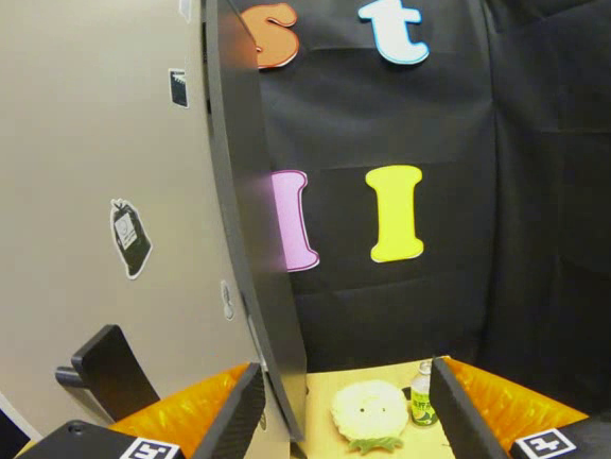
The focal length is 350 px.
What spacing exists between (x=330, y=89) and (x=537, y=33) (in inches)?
22.99

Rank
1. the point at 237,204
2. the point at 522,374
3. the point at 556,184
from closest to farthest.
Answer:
the point at 237,204, the point at 556,184, the point at 522,374

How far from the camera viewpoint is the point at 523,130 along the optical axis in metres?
0.746

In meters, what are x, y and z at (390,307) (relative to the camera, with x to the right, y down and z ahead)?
(0.245, 0.263, 0.971)

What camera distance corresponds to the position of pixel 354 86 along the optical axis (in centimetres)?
81.8

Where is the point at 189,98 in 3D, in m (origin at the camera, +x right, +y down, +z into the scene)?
(-0.121, -0.150, 0.316)

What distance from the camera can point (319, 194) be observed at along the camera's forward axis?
2.923 feet

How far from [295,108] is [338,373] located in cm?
79.5

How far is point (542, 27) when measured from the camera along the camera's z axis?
0.574 metres

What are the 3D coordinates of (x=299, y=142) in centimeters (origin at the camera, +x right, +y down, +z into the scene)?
(-1.8, -25.1, 85.8)

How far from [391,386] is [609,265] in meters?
0.581

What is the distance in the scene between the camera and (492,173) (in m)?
0.866

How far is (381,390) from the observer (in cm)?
65.4

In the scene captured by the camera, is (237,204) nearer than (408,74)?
Yes

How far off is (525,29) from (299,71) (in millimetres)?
627

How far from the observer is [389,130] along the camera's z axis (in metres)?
0.846

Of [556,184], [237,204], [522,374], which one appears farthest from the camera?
[522,374]

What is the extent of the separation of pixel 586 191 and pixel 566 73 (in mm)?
328

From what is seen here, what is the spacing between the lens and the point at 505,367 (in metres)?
0.890

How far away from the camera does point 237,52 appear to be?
441 mm

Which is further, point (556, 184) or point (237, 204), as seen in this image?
point (556, 184)

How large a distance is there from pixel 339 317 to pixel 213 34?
87.0 centimetres

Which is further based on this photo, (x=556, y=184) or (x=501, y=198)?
(x=501, y=198)
